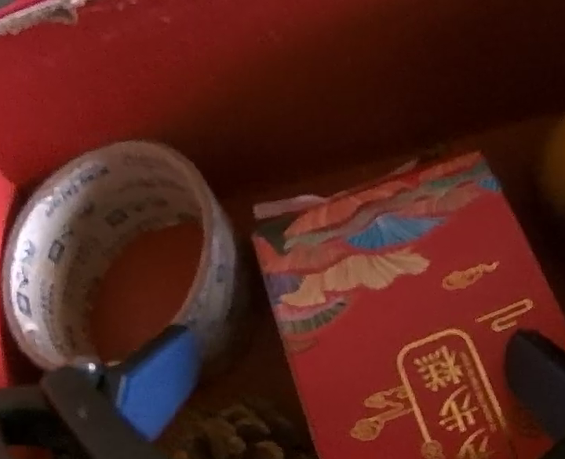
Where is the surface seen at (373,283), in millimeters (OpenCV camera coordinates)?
(27, 16, 174)

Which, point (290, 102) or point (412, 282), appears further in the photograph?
point (290, 102)

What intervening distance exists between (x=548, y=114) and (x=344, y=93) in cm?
9.8

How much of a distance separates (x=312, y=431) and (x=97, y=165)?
119 millimetres

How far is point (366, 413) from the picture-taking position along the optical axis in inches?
6.23

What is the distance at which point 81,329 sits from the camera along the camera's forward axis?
23.0 cm

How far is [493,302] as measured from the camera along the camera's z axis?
163mm

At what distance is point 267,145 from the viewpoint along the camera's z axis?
21.9cm

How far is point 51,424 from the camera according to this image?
9.1 cm

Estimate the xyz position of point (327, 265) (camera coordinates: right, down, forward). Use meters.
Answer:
(0.014, 0.011, 0.180)

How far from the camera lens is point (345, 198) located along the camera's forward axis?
189 millimetres

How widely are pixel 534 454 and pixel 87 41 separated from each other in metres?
0.171

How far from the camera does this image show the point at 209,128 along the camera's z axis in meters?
0.203

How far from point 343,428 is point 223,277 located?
0.060 m

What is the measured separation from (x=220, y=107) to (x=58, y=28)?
2.52 inches

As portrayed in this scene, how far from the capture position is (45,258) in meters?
0.211

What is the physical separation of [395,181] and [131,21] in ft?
0.318

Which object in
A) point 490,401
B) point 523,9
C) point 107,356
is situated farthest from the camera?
point 107,356

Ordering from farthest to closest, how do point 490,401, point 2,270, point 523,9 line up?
point 2,270, point 523,9, point 490,401

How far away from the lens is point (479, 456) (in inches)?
5.71

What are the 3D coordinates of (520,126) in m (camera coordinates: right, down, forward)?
(0.101, -0.044, 0.232)

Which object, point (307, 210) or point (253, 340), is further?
point (253, 340)

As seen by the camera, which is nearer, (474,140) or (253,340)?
(253,340)
